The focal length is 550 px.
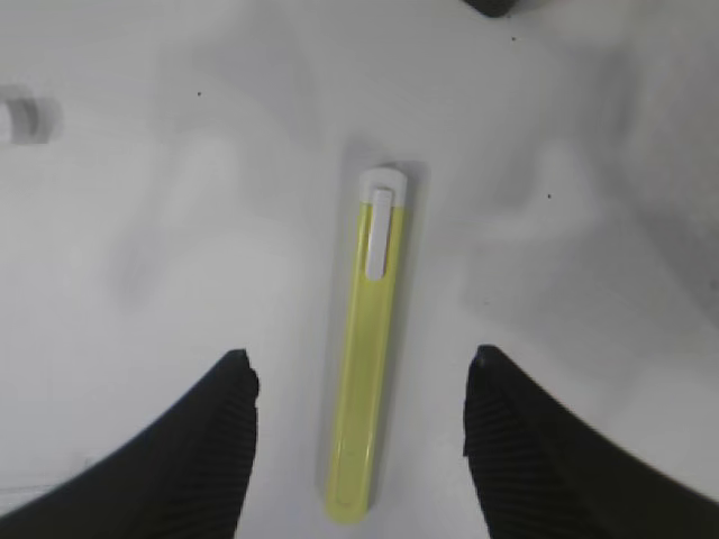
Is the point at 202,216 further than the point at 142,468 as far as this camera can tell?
Yes

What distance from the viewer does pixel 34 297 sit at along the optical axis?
0.653 feet

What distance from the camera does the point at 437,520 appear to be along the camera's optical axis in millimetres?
203

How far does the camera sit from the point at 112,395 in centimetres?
20.2

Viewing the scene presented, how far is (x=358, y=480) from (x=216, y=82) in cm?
14.6

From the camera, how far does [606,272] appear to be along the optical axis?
189 millimetres

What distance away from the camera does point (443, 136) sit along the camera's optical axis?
0.185 m

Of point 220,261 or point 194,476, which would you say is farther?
point 220,261

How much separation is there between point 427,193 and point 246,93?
0.229ft

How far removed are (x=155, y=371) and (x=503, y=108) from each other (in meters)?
0.153

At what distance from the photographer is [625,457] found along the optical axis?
0.078 m

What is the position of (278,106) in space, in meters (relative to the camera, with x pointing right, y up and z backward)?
(-0.028, 0.048, -0.187)

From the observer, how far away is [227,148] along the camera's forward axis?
0.620ft

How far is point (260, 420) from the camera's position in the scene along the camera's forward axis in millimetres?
201

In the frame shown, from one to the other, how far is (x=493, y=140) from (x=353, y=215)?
0.053 m

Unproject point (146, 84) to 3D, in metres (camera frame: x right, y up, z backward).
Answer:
(-0.073, 0.055, -0.188)

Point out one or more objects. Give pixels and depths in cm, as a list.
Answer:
- yellow utility knife (370, 359): 18.6 cm
